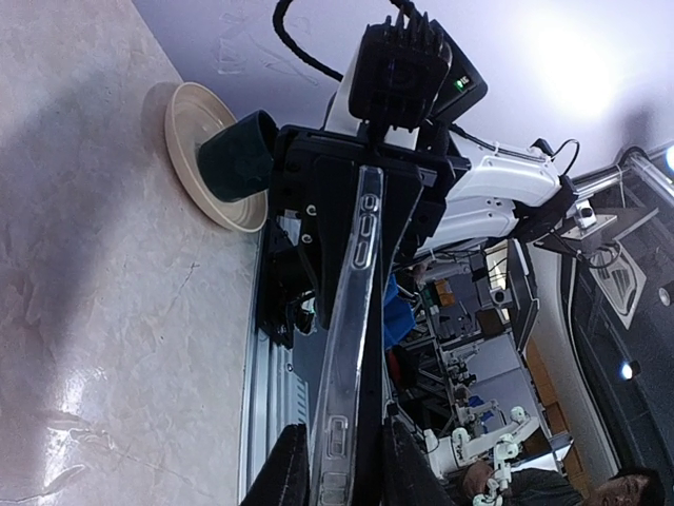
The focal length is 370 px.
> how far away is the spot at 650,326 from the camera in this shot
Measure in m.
Around 2.824 m.
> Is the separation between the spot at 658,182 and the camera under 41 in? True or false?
True.
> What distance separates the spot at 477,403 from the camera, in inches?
Around 120.4 in.
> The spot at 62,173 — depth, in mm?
Around 208 mm.
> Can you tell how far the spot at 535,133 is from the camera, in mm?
Around 611 mm.
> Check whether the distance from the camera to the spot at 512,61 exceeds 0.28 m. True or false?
True.
